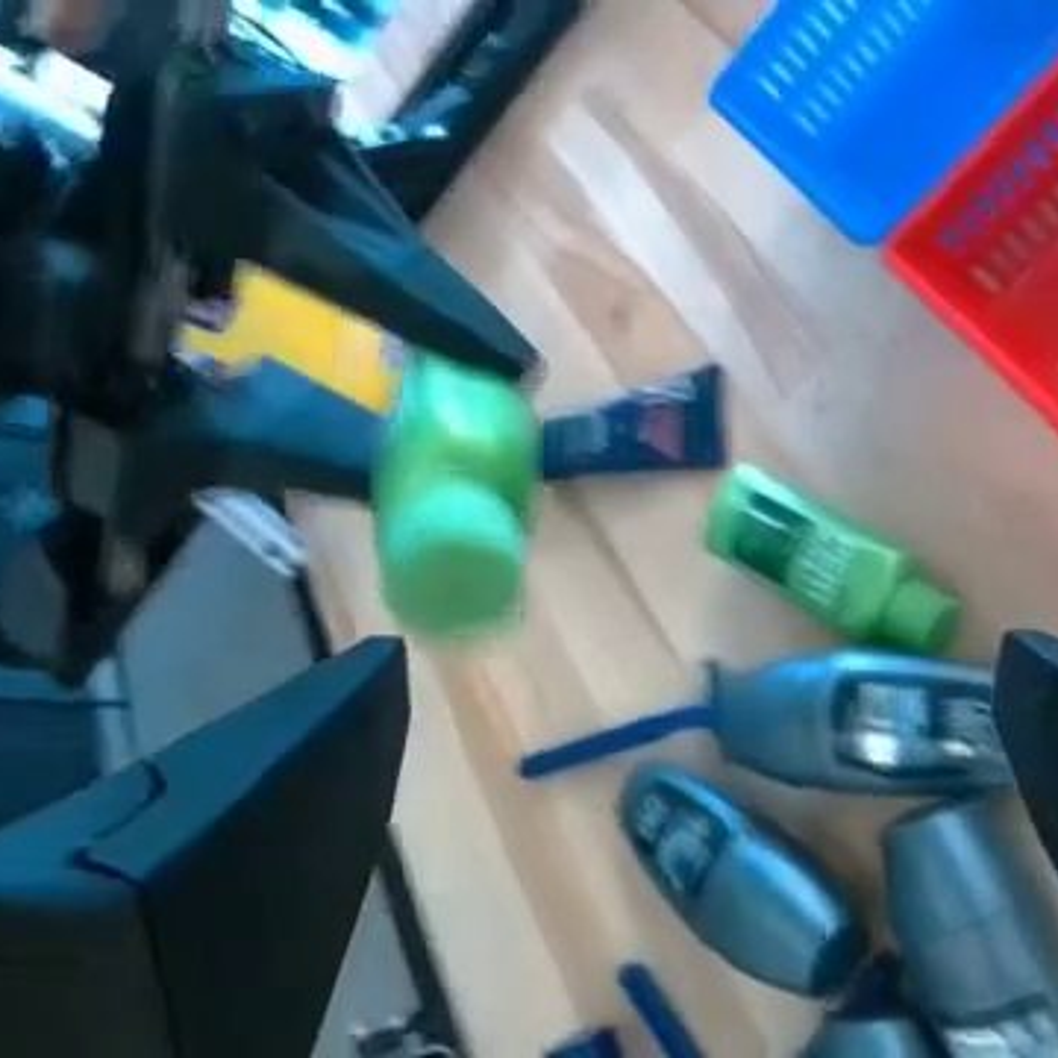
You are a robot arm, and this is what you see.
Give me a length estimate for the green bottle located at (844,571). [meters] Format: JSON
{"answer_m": 0.097}

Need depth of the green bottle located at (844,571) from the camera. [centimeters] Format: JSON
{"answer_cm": 32.2}

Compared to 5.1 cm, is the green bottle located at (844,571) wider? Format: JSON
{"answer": false}

